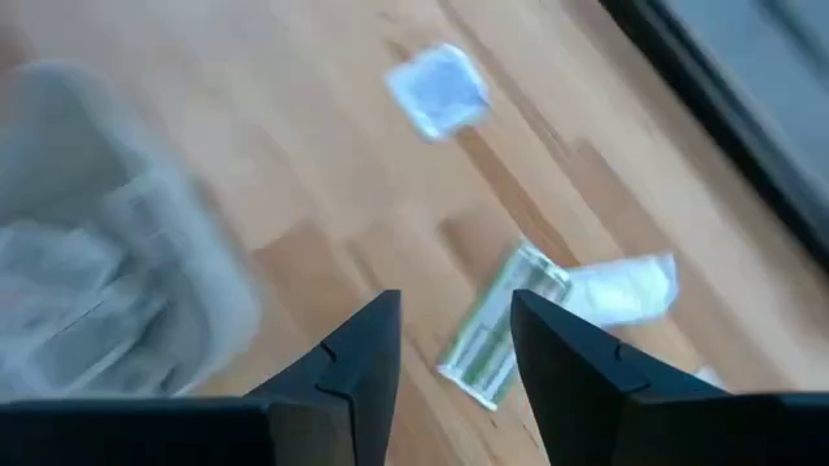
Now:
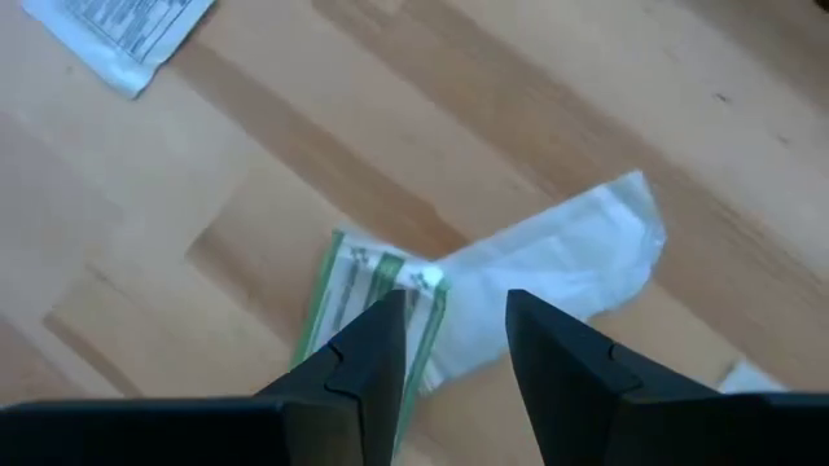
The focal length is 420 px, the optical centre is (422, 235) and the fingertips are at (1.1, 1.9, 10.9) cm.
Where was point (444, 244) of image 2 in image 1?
[569, 262]
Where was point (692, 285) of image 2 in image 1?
[685, 318]
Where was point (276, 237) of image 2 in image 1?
[485, 234]
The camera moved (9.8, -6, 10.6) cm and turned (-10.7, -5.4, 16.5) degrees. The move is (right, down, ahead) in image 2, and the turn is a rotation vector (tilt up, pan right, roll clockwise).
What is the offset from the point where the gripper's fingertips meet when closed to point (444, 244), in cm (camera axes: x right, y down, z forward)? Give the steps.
Match in image 1: (569, 262)
Lens distortion: small
Corrected for the turn = (569, 262) rotated by (10.7, 5.4, -16.5) degrees = (607, 132)
Disparity in x = 607 - 444 = 163 px
Pixels from centre = 607 - 422 = 185 px
Depth = (focal length × move right - pixels from centre × move ahead) / disparity = (420 × 9.8 - 185 × 10.6) / 163 = (4116 - 1961) / 163 = 2155 / 163 = 13.2 cm
Right of the camera = (x - centre x) × depth / focal length = (444 - 422) × 13.2 / 420 = 0.7 cm
Down from the camera = (y - centre y) × depth / focal length = (244 - 235) × 13.2 / 420 = 0.3 cm
From the fingertips = (right, down, depth) - fingertips = (0.7, 0.3, 13.2) - (1.1, 1.9, 10.9) = (-0.4, -1.6, 2.3) cm
Between the fingers? no
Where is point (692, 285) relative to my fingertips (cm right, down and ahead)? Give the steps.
Match in image 1: (685, 318)
Lens distortion: small
Corrected for the turn = (685, 318) rotated by (10.7, 5.4, -16.5) degrees = (745, 154)
Disparity in y = 154 - 285 = -131 px
Pixels from centre = 154 - 235 = -81 px
Depth = (focal length × move down - pixels from centre × move ahead) / disparity = (420 × (-6) - (-81) × 10.6) / (-131) = (-2520 - (-858.6)) / (-131) = -1661.4 / (-131) = 12.7 cm
Right of the camera = (x - centre x) × depth / focal length = (692 - 422) × 12.7 / 420 = 8.2 cm
Down from the camera = (y - centre y) × depth / focal length = (285 - 235) × 12.7 / 420 = 1.5 cm
From the fingertips = (right, down, depth) - fingertips = (8.2, 1.5, 12.7) - (1.1, 1.9, 10.9) = (7.1, -0.4, 1.8) cm
Between the fingers? no
